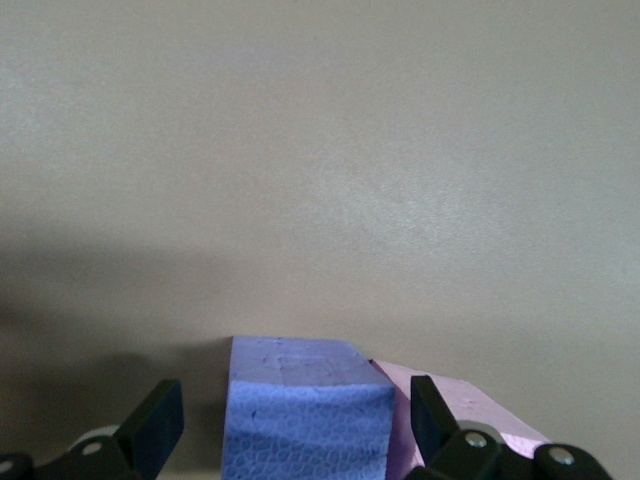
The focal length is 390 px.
Please report the distance between the lens and the purple block @ (305, 420). Use inches.
5.2 in.
Camera-to-spot at pixel (505, 237) range in inches?
8.4 in.
Depth ordering question: the spot at pixel (478, 245) in front of the spot at pixel (34, 135) relative to the camera? Reply YES or NO.
NO.
Figure out whether the spot at pixel (236, 137) or the spot at pixel (550, 67) is nearer the camera.
The spot at pixel (236, 137).
